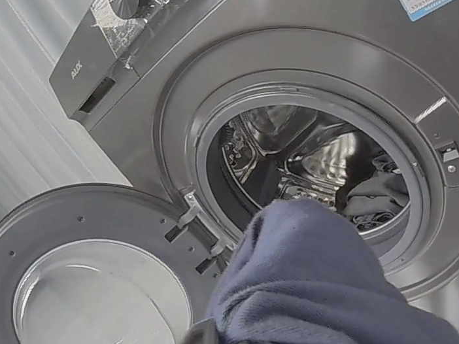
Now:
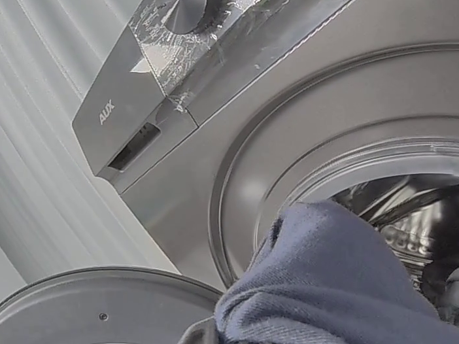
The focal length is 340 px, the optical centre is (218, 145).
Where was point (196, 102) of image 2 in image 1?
[137, 62]
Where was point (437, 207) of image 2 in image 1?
[347, 142]
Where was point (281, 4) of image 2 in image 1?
[184, 1]
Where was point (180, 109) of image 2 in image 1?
[127, 67]
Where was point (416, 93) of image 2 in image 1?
[269, 55]
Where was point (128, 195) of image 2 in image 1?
[94, 130]
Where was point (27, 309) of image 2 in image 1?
[24, 218]
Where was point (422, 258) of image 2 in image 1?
[337, 185]
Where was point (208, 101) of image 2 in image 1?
[146, 61]
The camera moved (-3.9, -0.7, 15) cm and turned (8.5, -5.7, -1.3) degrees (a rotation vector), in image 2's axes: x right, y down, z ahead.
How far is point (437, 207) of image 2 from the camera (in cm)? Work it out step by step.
Same point in image 1: (347, 142)
Lens distortion: too large to triangulate
Depth by eye: about 54.4 cm
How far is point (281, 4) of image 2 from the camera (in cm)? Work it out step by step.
Same point in image 1: (184, 1)
Lens distortion: too large to triangulate
Depth by eye: about 21.3 cm
